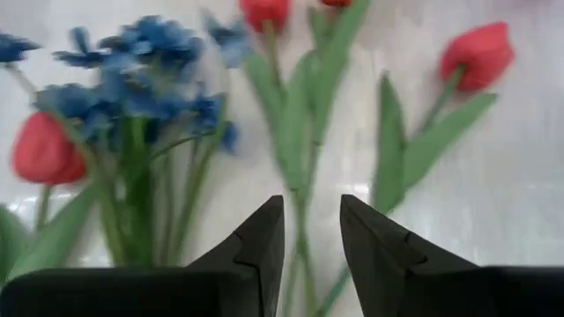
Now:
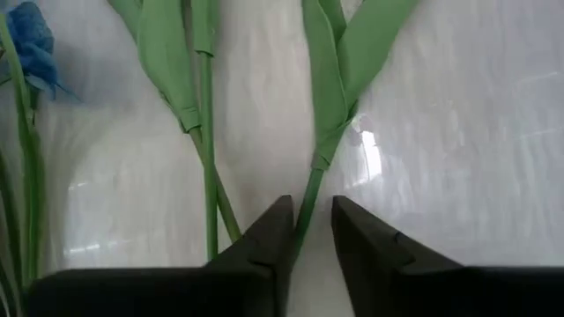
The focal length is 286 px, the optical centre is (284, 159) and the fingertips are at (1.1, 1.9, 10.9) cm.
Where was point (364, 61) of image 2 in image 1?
[413, 169]
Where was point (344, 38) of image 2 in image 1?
[405, 151]
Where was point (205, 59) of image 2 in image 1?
[313, 146]
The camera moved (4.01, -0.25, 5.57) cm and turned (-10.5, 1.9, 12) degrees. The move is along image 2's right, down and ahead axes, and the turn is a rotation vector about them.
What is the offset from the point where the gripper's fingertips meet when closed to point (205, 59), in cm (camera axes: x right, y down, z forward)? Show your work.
Match in image 1: (313, 146)
Lens distortion: small
Corrected for the turn = (313, 146) rotated by (10.5, -1.9, -12) degrees = (295, 88)
Disparity in x = 295 − 205 = 90 px
Pixels from centre = 295 − 284 = 11 px
Depth = (focal length × move right − pixels from centre × move ahead) ÷ disparity = (286 × 4.01 − 11 × 5.57) ÷ 90 = (1146.86 − 61.27) ÷ 90 = 1085.59 ÷ 90 = 12.1 cm
Right of the camera = (x − centre x) × depth ÷ focal length = (205 − 284) × 12.1 ÷ 286 = -3.3 cm
Down from the camera = (y − centre y) × depth ÷ focal length = (59 − 159) × 12.1 ÷ 286 = -4.2 cm
Offset = (right, down, depth) − fingertips = (-3.3, -4.2, 12.1) − (1.1, 1.9, 10.9) = (-4.4, -6.1, 1.2) cm
Between the fingers? no
